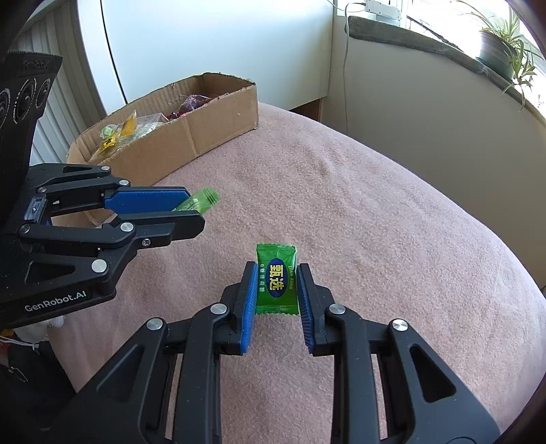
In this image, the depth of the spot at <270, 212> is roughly 7.0 inches.
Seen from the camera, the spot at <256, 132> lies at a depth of 10.3 inches.
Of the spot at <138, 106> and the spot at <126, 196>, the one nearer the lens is the spot at <126, 196>.
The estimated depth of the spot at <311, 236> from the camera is 6.4 inches.
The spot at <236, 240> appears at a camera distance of 6.4 inches.
